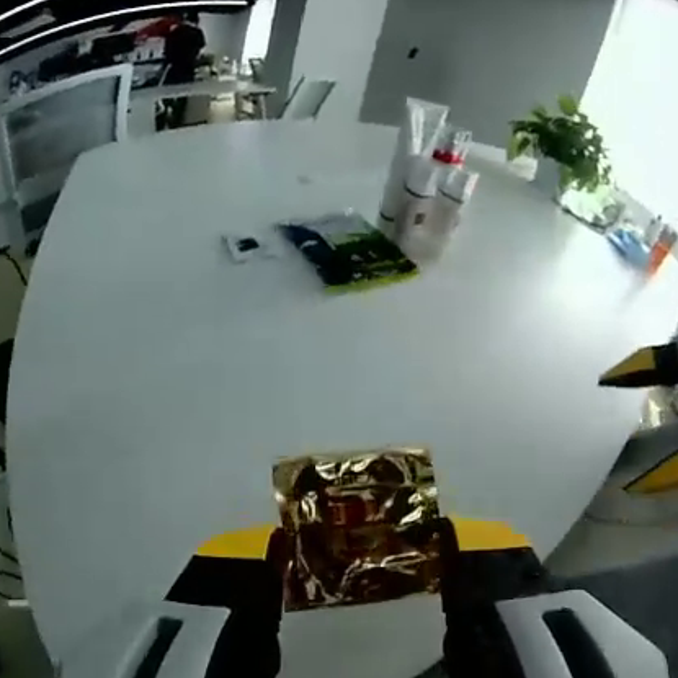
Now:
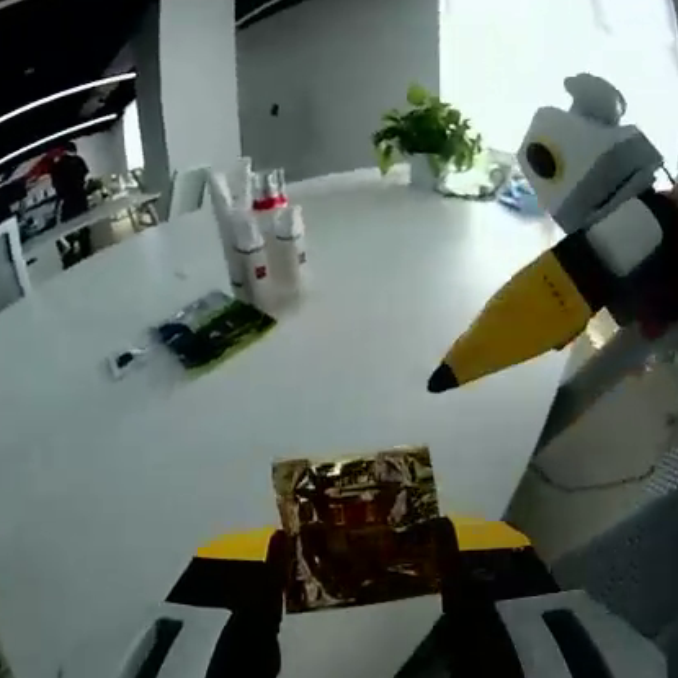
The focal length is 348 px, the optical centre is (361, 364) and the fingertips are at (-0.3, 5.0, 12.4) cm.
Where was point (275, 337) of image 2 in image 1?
[414, 286]
